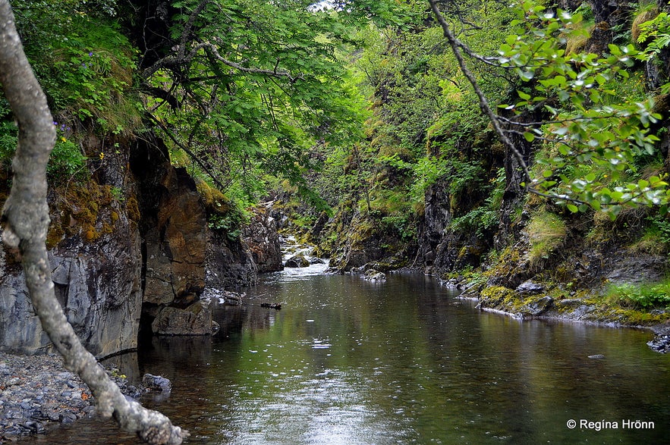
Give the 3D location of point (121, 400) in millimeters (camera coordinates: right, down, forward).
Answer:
(-1068, 893, 2602)

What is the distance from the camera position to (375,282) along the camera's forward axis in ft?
96.7

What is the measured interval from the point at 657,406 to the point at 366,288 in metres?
18.7

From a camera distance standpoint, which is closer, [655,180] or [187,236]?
[655,180]

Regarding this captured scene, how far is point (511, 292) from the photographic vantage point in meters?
18.0

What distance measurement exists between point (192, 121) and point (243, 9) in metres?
4.46

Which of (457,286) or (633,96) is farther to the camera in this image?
(457,286)

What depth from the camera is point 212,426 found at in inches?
299

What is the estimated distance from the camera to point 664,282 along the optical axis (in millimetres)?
14078

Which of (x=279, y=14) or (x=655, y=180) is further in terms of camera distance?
(x=279, y=14)

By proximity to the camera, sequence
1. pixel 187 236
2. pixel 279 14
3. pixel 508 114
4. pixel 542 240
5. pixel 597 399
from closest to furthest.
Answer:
pixel 597 399 < pixel 279 14 < pixel 187 236 < pixel 542 240 < pixel 508 114

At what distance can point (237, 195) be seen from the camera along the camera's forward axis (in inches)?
994

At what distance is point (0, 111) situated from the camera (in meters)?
8.82

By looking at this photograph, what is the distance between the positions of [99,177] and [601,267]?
14.4 meters

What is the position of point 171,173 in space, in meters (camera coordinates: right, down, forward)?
(-4.65, -1.38, 14.74)

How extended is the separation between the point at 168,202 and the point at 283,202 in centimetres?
5130

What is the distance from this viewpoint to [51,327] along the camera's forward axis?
101 inches

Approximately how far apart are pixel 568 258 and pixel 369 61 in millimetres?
31565

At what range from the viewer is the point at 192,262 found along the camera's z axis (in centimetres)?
1498

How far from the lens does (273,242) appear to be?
3906 centimetres

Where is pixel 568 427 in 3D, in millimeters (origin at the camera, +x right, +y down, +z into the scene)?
(3242, 2842, 7207)

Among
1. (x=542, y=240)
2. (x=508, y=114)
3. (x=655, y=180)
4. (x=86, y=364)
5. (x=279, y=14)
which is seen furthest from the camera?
(x=508, y=114)

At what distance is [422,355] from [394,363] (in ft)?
3.00
